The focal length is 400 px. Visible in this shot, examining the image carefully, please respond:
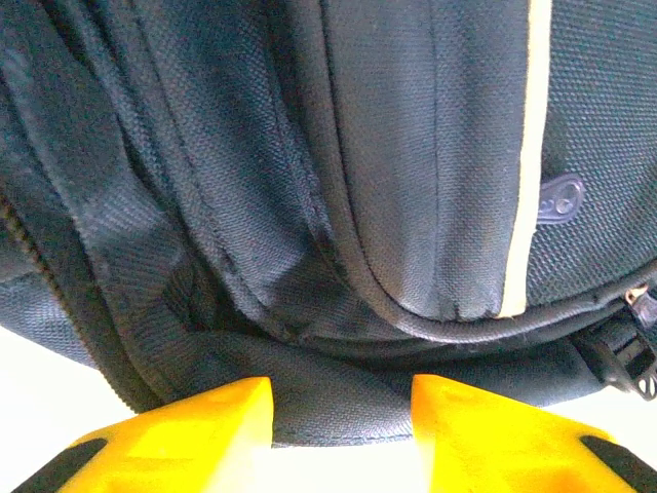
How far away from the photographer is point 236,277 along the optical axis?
92mm

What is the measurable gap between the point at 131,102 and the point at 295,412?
76mm

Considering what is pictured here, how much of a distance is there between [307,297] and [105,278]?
45mm

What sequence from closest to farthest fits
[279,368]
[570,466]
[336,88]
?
[570,466] < [336,88] < [279,368]

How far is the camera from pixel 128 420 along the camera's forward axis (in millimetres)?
70

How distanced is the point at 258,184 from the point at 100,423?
3.90 inches

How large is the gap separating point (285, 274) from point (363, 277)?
1.9 centimetres

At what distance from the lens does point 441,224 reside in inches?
3.67

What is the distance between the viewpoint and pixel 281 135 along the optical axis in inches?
3.29

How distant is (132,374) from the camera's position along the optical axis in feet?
0.265

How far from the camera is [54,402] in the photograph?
0.118 m

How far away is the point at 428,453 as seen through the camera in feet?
0.252

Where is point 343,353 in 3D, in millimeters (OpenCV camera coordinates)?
(3, 29, 108)

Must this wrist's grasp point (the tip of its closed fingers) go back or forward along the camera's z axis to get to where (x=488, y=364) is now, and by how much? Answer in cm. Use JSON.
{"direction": "forward", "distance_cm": 3.7}

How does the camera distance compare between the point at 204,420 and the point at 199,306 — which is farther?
the point at 199,306

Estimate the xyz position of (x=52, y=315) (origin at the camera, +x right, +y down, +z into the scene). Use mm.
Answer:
(-59, 14, 84)

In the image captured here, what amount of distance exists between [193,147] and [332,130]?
0.027m

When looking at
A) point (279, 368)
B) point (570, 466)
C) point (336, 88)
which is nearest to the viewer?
point (570, 466)

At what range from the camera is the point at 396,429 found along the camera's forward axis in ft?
0.343

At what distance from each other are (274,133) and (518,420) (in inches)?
2.79

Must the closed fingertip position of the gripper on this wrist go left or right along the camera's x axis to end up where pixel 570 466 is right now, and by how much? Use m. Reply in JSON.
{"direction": "right", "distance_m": 0.032}

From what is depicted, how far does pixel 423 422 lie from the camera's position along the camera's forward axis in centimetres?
8.0

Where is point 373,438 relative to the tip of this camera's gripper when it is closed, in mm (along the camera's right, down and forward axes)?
(9, 14, 10)

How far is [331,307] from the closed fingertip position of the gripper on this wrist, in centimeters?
2.2

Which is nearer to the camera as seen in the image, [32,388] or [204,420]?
[204,420]

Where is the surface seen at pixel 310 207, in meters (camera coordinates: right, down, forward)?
(-0.005, -0.009, 0.092)
